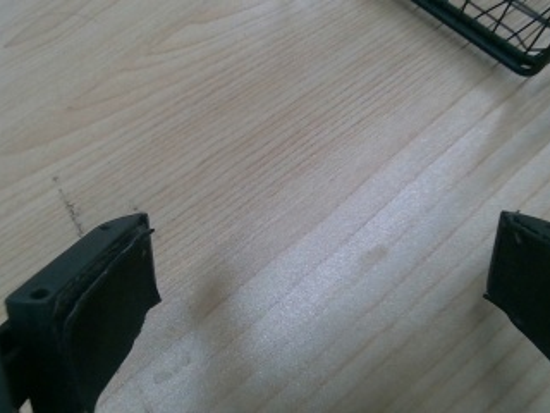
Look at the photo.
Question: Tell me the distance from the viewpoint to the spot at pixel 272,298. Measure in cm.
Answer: Roughly 12.0 cm from the viewpoint.

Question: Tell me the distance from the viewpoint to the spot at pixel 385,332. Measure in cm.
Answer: The spot at pixel 385,332 sits about 11.1 cm away.

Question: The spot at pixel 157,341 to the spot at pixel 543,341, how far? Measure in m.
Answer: 0.105 m

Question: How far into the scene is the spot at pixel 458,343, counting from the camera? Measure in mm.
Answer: That's 107 mm.

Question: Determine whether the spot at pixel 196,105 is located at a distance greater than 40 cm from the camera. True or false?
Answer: false

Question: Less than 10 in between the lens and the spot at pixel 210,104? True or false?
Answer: true

